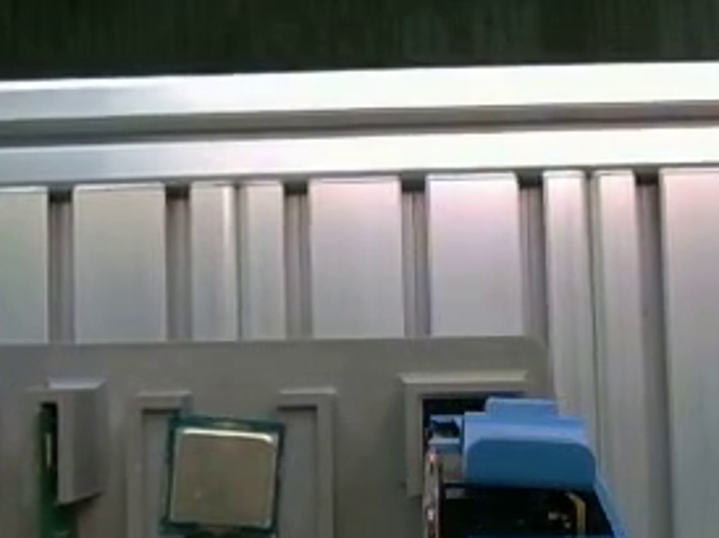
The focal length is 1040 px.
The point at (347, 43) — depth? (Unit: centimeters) 120.8 cm.
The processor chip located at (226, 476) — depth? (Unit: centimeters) 32.6 cm.
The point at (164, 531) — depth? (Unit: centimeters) 32.9 cm.
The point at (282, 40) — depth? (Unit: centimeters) 121.3 cm.
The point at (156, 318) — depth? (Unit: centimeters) 35.1 cm.
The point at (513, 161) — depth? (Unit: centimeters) 35.2 cm.
